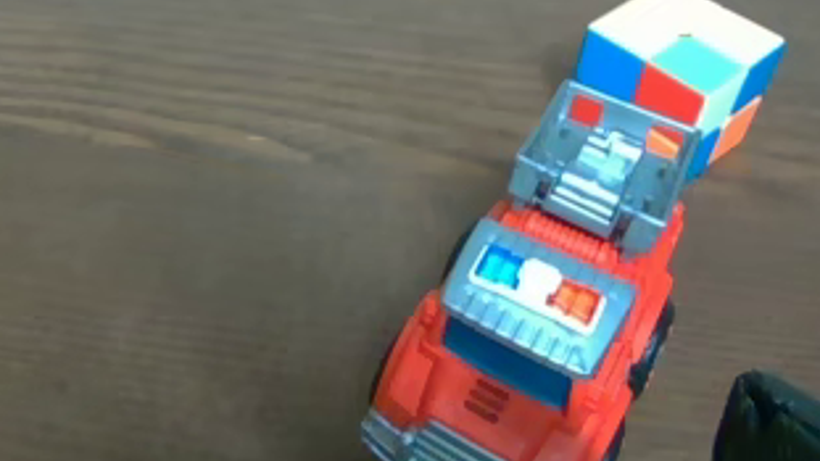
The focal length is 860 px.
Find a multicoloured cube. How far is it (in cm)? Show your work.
Location: (676, 54)
Edges: (588, 32), (753, 114)
Apparent span = sqrt((753 - 588)**2 + (114 - 32)**2) = 184 px
Real span ~ 6.8 cm
Depth = focal length * real span / apparent span = 860 * 6.8 / 184 = 31.8 cm
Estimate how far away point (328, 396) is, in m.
0.256
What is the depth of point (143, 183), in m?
0.321
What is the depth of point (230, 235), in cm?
30.2
